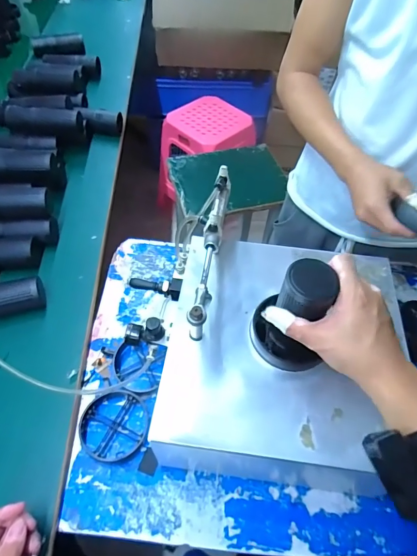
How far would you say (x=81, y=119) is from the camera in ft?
2.859

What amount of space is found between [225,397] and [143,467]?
19.2 cm

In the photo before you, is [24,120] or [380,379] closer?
[380,379]

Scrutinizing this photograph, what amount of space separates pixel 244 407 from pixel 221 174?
0.321 meters

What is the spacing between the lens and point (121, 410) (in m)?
0.566

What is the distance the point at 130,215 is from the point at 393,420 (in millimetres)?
1558

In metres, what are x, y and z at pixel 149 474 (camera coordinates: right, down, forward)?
(-0.083, 0.276, 0.519)

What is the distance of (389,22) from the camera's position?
48.4cm

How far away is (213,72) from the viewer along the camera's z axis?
5.569ft

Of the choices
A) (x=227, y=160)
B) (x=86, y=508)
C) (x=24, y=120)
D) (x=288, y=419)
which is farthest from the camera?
(x=227, y=160)

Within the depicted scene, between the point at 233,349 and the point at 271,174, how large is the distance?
2.239 feet

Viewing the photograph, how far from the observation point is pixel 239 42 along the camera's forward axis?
1.596 meters

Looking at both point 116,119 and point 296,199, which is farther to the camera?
point 116,119

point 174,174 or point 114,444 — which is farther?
point 174,174

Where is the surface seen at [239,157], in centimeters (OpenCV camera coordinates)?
(9.0, -34.3, 105.0)

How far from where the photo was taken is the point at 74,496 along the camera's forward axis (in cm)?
49.9

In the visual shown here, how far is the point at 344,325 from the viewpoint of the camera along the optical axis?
36.8cm

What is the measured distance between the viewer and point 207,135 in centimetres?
147.5

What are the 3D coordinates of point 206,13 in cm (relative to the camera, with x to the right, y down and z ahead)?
(-1.0, -109.8, 152.1)

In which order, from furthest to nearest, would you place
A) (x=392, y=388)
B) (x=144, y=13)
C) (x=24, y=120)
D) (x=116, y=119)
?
1. (x=144, y=13)
2. (x=116, y=119)
3. (x=24, y=120)
4. (x=392, y=388)

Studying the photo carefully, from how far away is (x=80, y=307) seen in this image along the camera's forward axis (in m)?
0.651

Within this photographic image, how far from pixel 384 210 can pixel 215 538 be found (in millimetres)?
488

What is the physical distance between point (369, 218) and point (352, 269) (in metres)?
0.178
